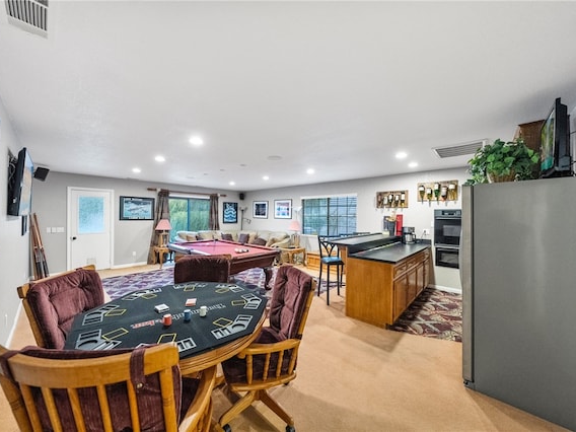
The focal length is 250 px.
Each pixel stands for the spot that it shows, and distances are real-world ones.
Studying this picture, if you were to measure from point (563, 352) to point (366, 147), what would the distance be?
2647 millimetres

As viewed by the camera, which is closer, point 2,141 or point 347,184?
point 2,141

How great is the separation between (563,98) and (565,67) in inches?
24.6

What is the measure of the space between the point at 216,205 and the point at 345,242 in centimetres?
567

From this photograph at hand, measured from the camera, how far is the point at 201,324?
1.57 meters

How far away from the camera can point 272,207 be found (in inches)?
332

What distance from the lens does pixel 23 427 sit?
864mm

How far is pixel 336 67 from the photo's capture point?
1.63 m

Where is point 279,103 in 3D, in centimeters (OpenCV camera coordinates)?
(-8, -96, 213)

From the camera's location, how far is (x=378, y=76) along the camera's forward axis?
5.72ft

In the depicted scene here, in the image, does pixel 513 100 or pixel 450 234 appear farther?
pixel 450 234

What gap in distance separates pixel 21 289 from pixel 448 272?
5913 mm

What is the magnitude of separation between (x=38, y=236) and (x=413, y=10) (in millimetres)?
7191

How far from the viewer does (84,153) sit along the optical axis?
3806 millimetres

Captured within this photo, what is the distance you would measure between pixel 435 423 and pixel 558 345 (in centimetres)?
103

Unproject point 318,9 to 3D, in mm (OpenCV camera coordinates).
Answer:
(141, -958, 1169)

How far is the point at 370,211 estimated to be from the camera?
20.0 ft

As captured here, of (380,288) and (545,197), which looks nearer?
(545,197)

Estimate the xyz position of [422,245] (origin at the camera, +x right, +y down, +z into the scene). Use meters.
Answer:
(2.57, 0.57, 4.94)

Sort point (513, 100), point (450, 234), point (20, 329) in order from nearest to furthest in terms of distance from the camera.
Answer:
point (513, 100) → point (20, 329) → point (450, 234)

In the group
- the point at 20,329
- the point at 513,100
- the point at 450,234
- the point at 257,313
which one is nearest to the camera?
the point at 257,313

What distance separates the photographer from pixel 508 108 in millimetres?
2274

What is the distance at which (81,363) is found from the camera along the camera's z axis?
76 cm
